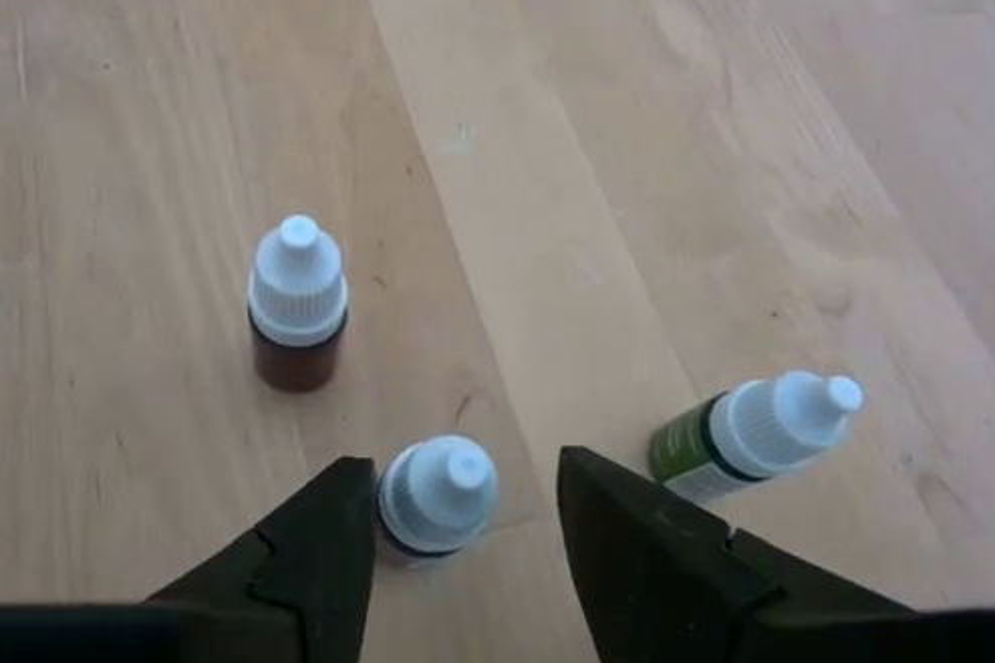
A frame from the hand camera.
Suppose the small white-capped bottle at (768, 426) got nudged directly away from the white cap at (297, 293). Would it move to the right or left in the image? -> right
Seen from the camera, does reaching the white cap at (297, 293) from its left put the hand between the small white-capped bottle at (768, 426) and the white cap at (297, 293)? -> no
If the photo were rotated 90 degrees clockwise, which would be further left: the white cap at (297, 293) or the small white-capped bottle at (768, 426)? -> the small white-capped bottle
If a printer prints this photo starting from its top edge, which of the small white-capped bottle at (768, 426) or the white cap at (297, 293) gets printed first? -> the white cap
